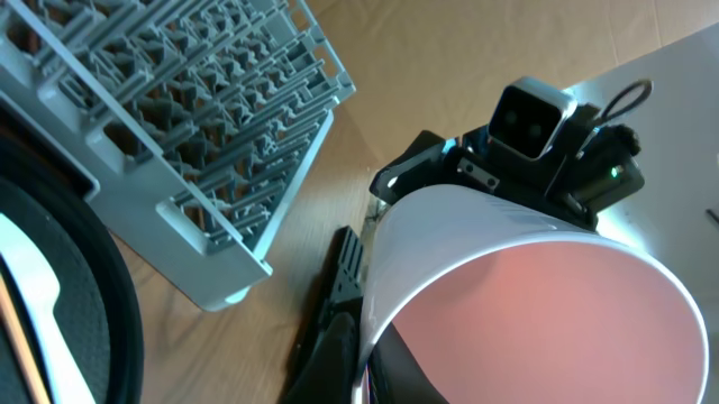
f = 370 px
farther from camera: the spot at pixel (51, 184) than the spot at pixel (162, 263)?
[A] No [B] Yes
[A]
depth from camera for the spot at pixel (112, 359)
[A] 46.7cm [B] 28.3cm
[B]
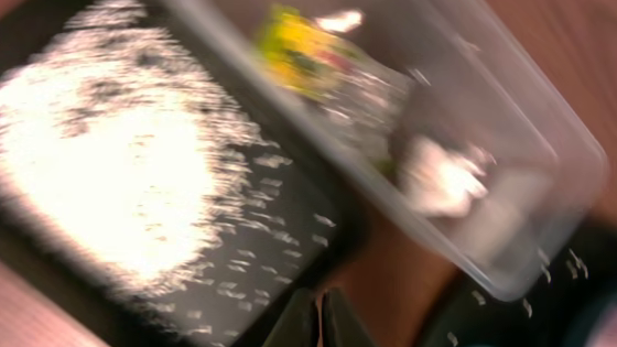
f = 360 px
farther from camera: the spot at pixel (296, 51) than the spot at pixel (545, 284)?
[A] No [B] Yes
[A]
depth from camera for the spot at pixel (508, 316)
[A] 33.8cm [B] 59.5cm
[A]
